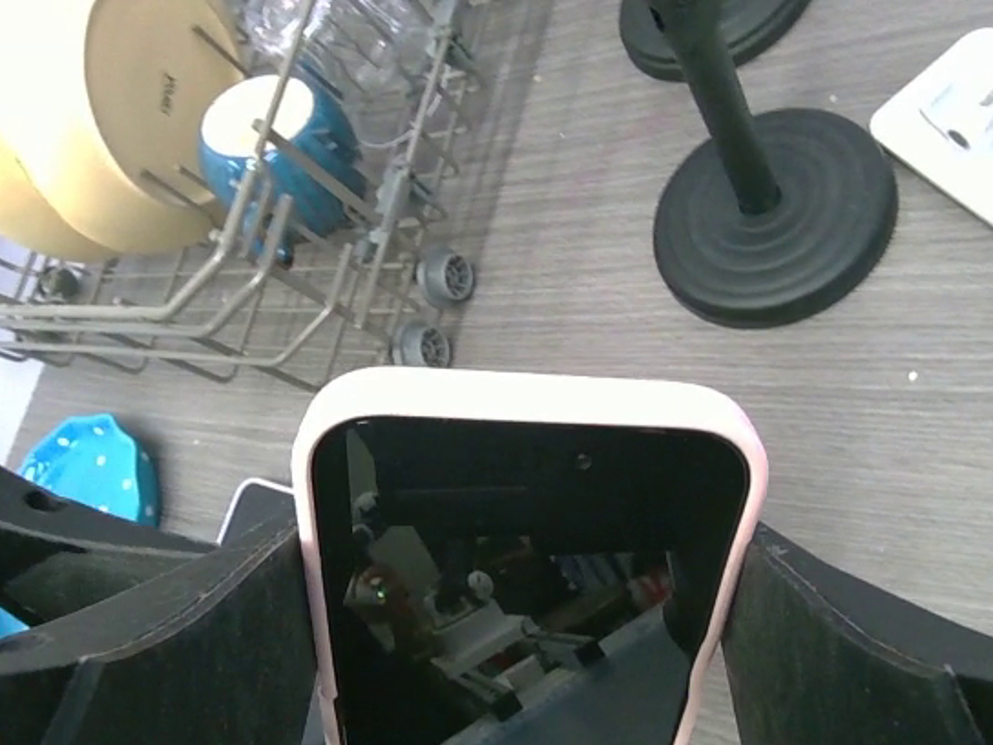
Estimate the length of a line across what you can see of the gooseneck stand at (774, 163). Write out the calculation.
Actual size ~ 9.5 cm
Endpoints: (681, 164), (887, 162)
Apparent size = sqrt((887 - 681)**2 + (164 - 162)**2) = 206 px
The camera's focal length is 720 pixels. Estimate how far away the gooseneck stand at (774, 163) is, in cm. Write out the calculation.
Distance from the camera = focal length * actual size / apparent size = 720 * 9.5 / 206 = 33.2 cm
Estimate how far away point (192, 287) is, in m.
0.288
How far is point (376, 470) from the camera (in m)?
0.111
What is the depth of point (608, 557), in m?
0.123
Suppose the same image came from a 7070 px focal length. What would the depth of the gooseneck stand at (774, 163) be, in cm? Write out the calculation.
Distance from the camera = focal length * actual size / apparent size = 7070 * 9.5 / 206 = 326.0 cm
